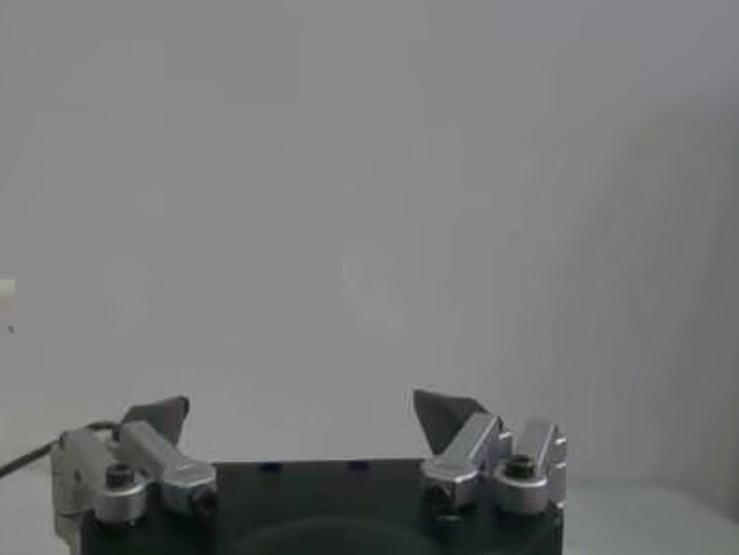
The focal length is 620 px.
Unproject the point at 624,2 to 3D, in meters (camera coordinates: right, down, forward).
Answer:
(0.239, -0.261, 0.617)

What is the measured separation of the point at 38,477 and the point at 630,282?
1.888 ft

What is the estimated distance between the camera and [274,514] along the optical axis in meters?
0.140

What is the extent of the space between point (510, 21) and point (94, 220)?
0.427m

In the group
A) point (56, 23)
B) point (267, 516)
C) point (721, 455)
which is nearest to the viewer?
point (267, 516)

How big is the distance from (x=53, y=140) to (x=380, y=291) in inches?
12.81

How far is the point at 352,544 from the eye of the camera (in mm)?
125

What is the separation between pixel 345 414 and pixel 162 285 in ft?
0.673

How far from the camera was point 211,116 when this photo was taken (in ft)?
1.777

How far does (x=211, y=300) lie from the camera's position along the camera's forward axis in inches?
21.56

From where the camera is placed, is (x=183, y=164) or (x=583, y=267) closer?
(x=183, y=164)

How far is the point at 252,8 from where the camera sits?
0.544 m

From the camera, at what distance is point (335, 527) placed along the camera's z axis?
132 millimetres

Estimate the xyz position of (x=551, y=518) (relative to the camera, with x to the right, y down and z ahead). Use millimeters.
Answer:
(42, 56, 151)

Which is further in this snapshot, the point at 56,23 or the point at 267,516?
the point at 56,23

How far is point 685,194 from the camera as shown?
0.639m

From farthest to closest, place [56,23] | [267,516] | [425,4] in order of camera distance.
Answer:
[425,4], [56,23], [267,516]

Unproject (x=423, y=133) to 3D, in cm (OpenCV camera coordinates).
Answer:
(4.8, -13.4, 58.3)

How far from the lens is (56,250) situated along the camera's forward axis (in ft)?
1.700

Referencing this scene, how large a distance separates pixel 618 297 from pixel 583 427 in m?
0.130

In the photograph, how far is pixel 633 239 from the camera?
629mm

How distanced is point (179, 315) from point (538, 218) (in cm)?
34.9
